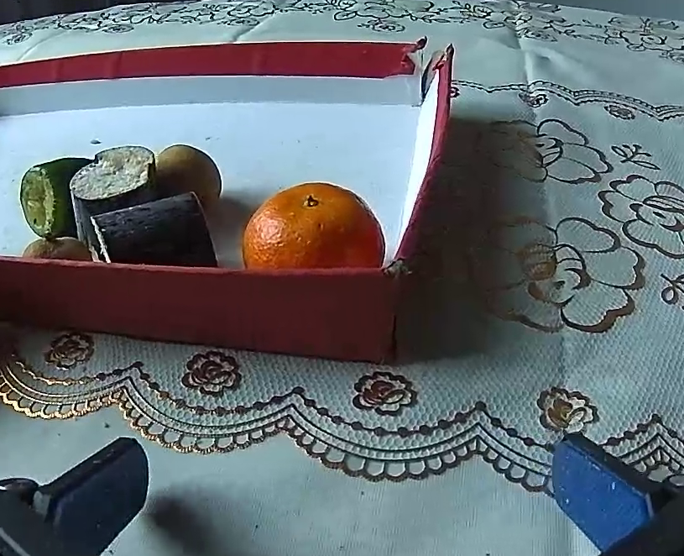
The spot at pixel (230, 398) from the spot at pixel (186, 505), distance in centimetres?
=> around 3.7 cm
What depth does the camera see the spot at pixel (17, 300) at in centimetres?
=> around 19.0 cm
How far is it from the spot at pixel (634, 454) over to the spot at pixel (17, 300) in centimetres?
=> around 19.5 cm
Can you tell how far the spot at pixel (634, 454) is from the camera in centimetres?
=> around 15.1 cm
